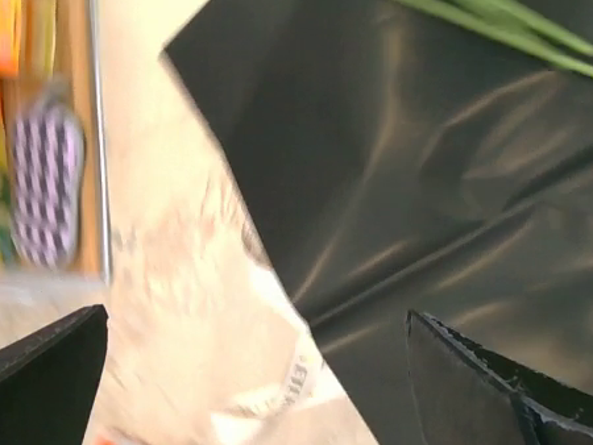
- Distance of pixel (547, 335) from the lens?
- The depth is 338 mm.
- Based on this photo, what's the distance between pixel (508, 33) and pixel (518, 19)?
- I'd say 10 mm.
- Could you tell me how far apart pixel (543, 344) and pixel (283, 87) really are?
- Roughly 260 mm.
- Is pixel (283, 87) in front of pixel (508, 33), as seen from the camera?
- no
- Work out how far pixel (518, 19) is from the camera's viewpoint.
- Pixel (518, 19) sits about 326 mm away.
- Compute the depth of pixel (461, 274) in camera coordinates.
- Somewhere near 357 mm.
- What's the depth of pixel (543, 344) in this frame?
- It's roughly 339 mm from the lens.
